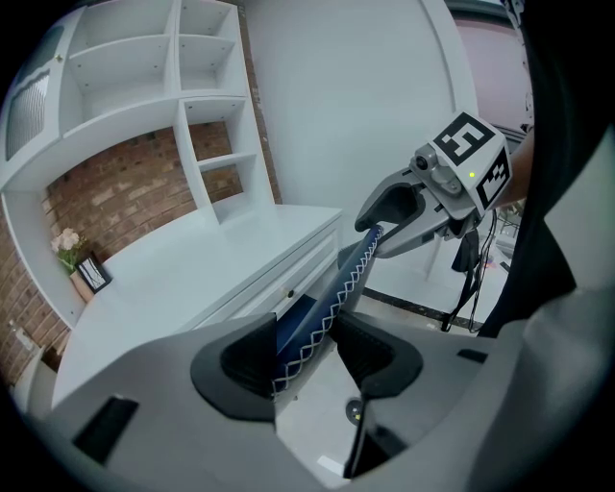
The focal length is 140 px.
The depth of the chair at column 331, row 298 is 3.9 in.
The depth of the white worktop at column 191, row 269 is 11.7 in.
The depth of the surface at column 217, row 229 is 19.6 in.
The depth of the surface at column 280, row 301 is 13.2 in.
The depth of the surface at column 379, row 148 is 21.4 in.
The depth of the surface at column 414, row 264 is 26.5 in.
